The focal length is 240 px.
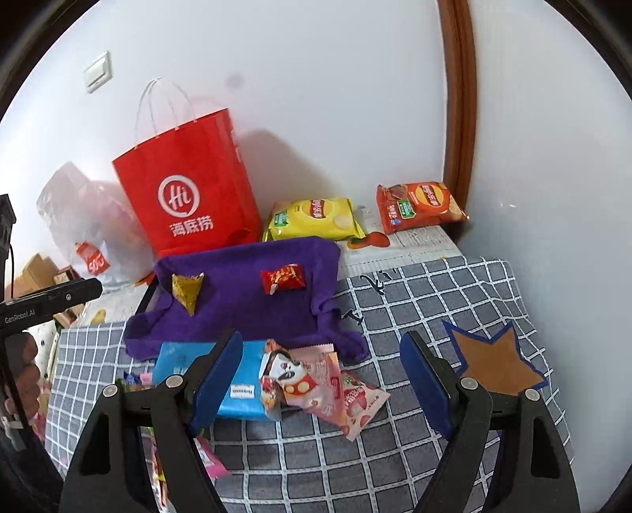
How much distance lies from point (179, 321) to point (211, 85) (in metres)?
0.451

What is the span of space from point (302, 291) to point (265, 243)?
12.1 cm

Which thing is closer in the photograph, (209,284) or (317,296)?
(317,296)

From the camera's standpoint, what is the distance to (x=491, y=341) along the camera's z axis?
26.2cm

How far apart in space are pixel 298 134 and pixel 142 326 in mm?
470

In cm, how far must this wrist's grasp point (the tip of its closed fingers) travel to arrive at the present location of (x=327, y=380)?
11.7

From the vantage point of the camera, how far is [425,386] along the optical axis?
0.077 metres

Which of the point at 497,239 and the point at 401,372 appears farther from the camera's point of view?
the point at 497,239

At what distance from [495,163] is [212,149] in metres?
0.529

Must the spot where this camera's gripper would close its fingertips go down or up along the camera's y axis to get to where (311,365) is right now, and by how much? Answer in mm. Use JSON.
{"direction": "down", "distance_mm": 62}

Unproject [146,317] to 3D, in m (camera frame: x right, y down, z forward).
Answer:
(-0.302, 0.085, 0.339)

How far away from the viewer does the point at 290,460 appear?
199 millimetres

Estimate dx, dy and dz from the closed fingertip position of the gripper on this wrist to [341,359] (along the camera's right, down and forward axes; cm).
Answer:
(2.4, 7.5, 15.6)

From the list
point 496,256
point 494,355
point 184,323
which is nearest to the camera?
point 494,355

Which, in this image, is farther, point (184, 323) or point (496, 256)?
point (496, 256)

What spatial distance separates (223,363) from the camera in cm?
8.4

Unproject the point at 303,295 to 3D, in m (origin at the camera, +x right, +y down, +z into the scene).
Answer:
(-0.025, 0.040, 0.359)

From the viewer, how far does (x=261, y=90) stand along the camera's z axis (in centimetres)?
37.2

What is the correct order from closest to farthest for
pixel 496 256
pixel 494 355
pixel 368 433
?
pixel 368 433
pixel 494 355
pixel 496 256

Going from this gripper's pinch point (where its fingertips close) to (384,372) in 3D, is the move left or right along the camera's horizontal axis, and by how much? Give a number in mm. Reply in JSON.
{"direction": "right", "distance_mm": 75}

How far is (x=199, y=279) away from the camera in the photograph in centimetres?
39.5

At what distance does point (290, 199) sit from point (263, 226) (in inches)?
3.45

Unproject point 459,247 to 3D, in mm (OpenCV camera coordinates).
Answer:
(376, -58, 580)

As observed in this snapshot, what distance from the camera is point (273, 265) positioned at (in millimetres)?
414

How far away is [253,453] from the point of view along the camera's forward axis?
0.671ft

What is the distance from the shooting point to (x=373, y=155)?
19.24 inches

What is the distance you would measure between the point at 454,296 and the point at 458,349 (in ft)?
0.300
